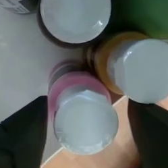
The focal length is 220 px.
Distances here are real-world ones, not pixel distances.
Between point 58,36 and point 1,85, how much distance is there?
0.388ft

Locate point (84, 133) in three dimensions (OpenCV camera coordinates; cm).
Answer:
(0.0, 1.9, 8.6)

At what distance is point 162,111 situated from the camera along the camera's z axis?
0.291ft

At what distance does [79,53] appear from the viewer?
0.183m

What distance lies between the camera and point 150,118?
86 millimetres

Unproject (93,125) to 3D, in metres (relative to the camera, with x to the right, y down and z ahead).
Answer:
(0.003, 0.016, 0.086)

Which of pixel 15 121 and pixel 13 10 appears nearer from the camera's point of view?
pixel 15 121

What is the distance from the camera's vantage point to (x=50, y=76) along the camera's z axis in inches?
7.20

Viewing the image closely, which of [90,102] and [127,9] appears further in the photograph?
[127,9]

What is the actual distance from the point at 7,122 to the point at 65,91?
0.029 meters

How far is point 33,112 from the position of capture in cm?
8.4

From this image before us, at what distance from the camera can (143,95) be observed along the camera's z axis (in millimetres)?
91

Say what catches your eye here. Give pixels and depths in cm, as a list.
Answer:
- orange-yellow bottle (141, 71): 8.8 cm
- red paint bottle (84, 117): 8.5 cm

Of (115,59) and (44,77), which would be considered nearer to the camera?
(115,59)

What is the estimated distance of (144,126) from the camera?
3.59 inches

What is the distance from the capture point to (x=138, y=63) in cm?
8.7

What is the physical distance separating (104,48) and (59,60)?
80 millimetres

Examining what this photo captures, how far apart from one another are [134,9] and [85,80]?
40 mm
